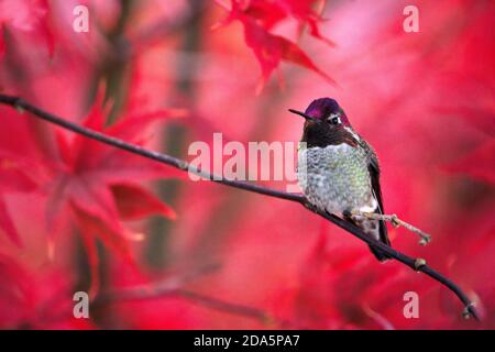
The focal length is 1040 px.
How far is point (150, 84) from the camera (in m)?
0.745
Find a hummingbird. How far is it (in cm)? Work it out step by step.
Pixel: (340, 169)
Opposite edges: (310, 103), (382, 261)
Size in pixels = sqrt((382 - 310)^2 + (261 - 103)^2) = 174 px
Physical size ≈ 8.7 cm
Distance = focal length * physical size / size in pixels = 1040 * 8.7 / 174 = 52.0 cm
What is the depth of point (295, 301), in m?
0.587
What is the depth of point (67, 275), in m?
0.678
